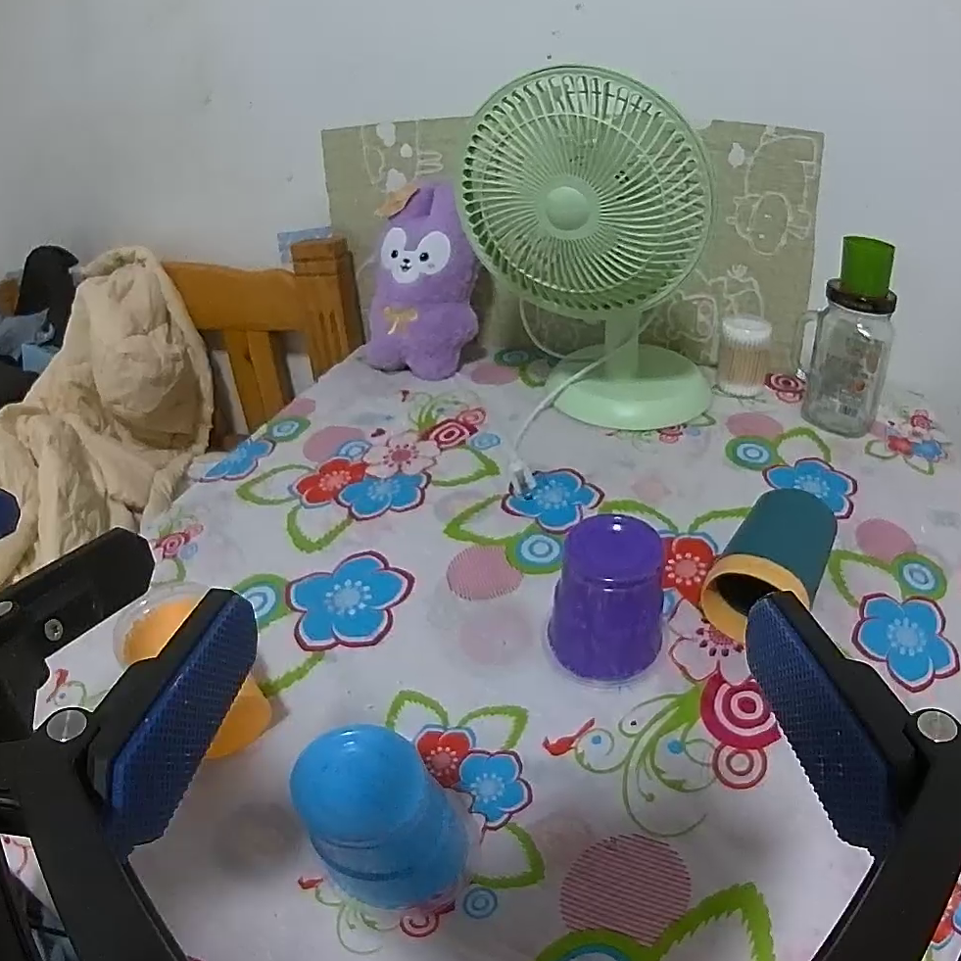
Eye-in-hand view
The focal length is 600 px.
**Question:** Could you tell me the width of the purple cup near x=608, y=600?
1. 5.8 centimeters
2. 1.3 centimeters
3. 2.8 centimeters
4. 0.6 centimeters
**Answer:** 1

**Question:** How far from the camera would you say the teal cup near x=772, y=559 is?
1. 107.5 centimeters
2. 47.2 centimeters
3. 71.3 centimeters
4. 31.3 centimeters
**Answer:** 4

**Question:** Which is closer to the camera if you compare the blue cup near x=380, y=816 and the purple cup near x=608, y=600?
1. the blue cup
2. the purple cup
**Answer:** 1

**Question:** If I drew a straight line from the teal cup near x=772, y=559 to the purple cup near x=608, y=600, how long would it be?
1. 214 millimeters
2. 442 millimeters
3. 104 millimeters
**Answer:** 3

